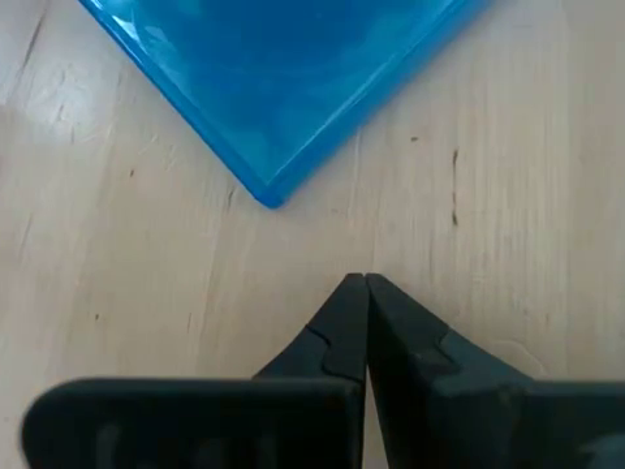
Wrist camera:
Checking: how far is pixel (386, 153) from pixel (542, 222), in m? about 0.037 meters
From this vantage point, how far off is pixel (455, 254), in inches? about 3.5 inches
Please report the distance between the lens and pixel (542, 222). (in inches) about 3.3 inches
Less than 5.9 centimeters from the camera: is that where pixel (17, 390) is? no
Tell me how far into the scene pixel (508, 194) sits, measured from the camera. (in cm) about 8.8 centimeters
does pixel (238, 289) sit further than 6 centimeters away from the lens yes
